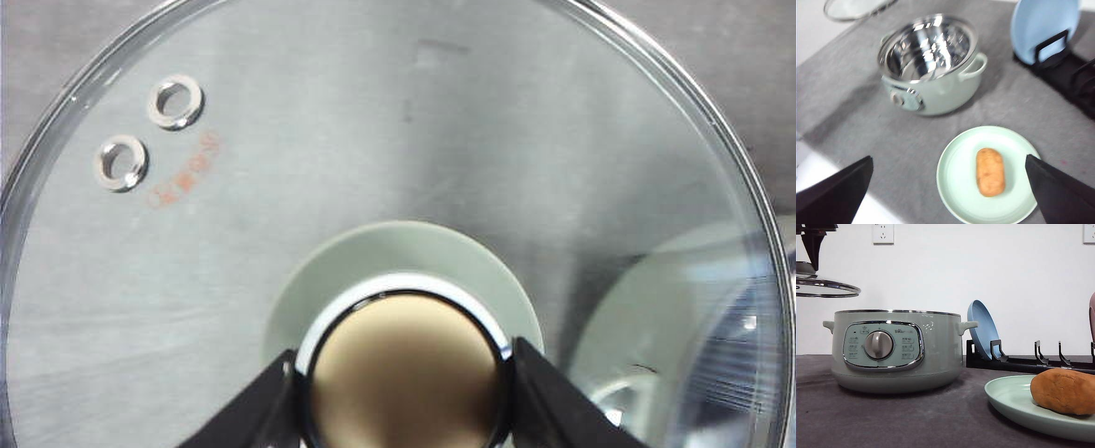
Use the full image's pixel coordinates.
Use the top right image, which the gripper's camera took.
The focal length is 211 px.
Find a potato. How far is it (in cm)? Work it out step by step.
Position in the image: (990, 172)
Edge pixels: (990, 148), (990, 196)
Span in pixels = 196 - 148 = 48 px
Physical span ≈ 8.7 cm
Depth = focal length * physical span / span in pixels = 211 * 8.7 / 48 = 38.2 cm
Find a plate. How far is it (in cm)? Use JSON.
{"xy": [955, 187], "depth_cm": 41.9}
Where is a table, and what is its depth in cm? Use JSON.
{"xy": [1029, 107], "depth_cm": 50.3}
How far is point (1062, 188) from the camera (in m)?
0.087
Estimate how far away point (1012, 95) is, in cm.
53.4
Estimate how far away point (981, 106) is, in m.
0.532
